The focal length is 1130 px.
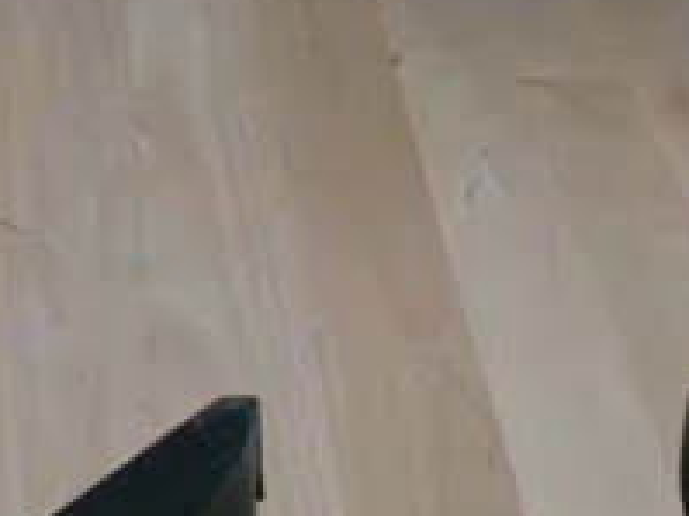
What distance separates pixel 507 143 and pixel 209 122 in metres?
0.102

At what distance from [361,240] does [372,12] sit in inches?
4.44

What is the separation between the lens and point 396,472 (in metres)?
0.294

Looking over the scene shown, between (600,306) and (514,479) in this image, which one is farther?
(600,306)

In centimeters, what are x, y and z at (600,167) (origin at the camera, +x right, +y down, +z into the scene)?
(8.9, -3.1, 38.7)

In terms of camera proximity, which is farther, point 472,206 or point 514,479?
point 472,206

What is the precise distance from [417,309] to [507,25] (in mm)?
149

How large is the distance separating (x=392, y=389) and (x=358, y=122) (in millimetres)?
105

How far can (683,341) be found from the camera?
1.131ft

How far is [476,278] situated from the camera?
34.2cm

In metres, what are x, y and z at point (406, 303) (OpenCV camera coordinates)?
(0.019, 0.013, 0.331)

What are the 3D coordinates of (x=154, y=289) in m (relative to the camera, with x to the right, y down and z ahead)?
(-0.053, 0.009, 0.315)

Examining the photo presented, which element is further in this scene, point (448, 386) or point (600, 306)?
point (600, 306)

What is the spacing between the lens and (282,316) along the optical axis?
31.8 cm

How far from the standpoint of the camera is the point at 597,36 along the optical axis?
43.6 cm

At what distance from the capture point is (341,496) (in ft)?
0.938

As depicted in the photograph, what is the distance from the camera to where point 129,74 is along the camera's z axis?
368 millimetres

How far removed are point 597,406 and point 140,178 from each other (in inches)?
5.97

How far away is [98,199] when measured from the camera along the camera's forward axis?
1.086 ft

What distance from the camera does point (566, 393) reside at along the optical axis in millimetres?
322

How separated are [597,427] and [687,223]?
0.097 meters
